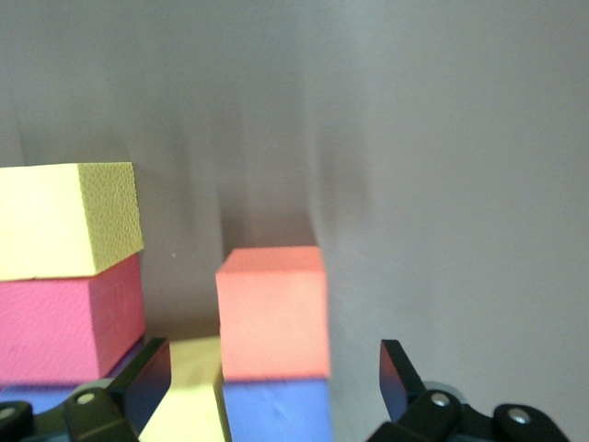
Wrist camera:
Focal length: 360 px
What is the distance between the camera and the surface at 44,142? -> about 237 millimeters
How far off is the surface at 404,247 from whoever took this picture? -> about 246 millimeters
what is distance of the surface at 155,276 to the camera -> about 253 millimeters
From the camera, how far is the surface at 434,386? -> about 237 millimeters
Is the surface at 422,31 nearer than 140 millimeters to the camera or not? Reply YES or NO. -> NO
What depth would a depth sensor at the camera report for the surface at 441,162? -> about 235 millimeters
